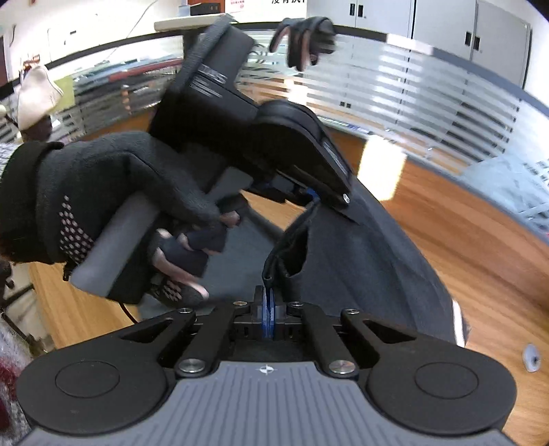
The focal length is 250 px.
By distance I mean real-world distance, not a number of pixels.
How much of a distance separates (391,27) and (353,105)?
7.38 inches

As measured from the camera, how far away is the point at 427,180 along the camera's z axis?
425mm

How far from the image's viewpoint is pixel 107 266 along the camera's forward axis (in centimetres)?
12.3

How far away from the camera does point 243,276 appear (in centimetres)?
38.3

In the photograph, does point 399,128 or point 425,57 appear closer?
point 425,57

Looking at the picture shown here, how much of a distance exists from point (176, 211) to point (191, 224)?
11 millimetres

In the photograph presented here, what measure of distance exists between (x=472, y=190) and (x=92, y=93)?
0.918m

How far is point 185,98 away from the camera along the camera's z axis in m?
0.110

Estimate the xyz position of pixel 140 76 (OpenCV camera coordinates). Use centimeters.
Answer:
(-36.1, -42.5, 56.1)

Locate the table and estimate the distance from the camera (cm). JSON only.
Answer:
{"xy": [480, 247], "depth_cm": 39.5}

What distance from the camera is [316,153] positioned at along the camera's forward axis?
130 millimetres

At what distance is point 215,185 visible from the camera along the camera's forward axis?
0.156m

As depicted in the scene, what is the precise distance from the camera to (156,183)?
4.87 inches

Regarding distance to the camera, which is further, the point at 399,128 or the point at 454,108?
the point at 399,128

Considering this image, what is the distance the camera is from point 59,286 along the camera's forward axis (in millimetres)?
374

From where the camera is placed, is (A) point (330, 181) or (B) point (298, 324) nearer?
(B) point (298, 324)

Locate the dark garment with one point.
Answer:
(360, 254)

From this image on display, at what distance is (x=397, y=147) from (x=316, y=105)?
196 millimetres

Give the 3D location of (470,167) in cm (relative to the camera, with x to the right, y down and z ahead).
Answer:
(38.0, -10.9, 34.9)
